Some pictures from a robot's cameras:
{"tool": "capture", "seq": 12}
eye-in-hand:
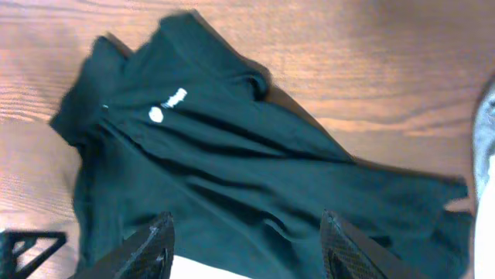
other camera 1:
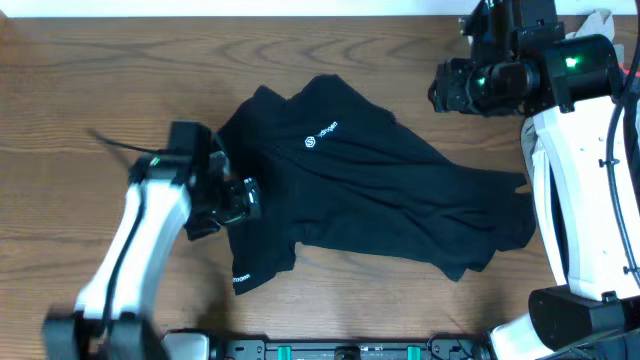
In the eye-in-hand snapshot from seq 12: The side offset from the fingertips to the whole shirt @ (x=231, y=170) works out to 2.3 centimetres to the left.
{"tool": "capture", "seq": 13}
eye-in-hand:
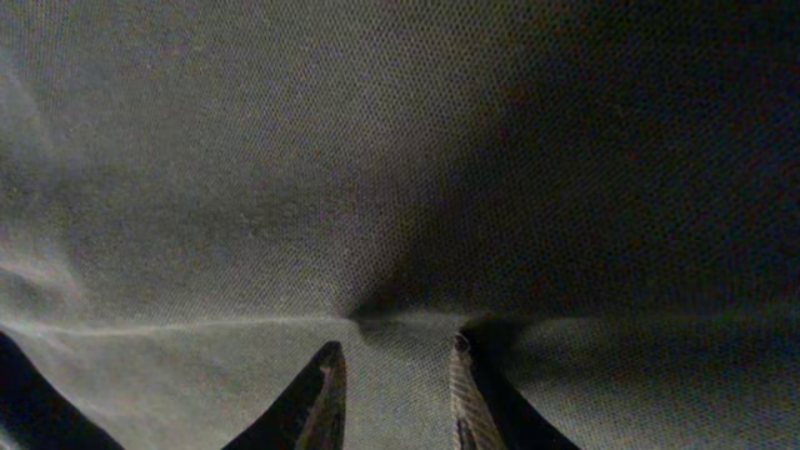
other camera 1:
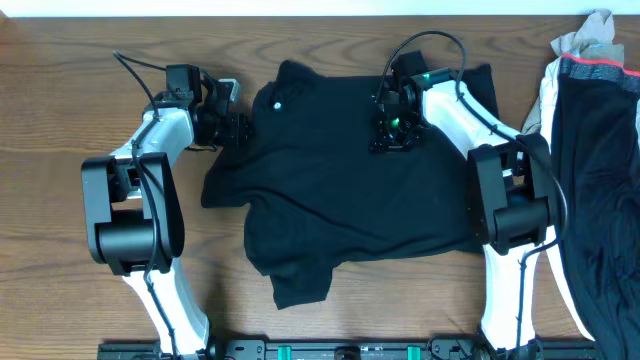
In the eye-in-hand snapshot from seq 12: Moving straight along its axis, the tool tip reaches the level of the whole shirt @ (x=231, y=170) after 27.0 centimetres.
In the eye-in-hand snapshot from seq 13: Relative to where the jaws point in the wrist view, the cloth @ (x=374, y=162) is 4.7 centimetres up.
